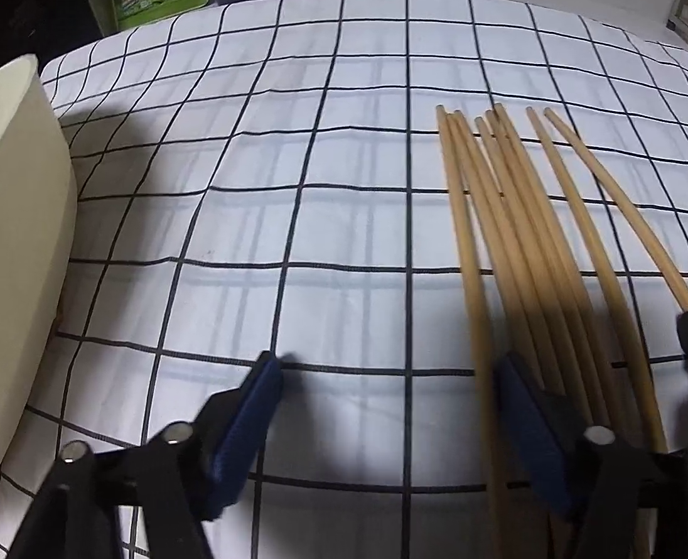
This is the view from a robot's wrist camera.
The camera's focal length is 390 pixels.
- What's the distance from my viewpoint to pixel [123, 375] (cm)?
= 13.3
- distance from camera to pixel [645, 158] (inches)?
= 6.3
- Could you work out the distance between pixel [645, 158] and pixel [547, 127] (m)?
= 0.063
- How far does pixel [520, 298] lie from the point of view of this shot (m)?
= 0.130
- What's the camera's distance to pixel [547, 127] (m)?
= 0.174
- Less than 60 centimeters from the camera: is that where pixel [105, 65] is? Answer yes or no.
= yes
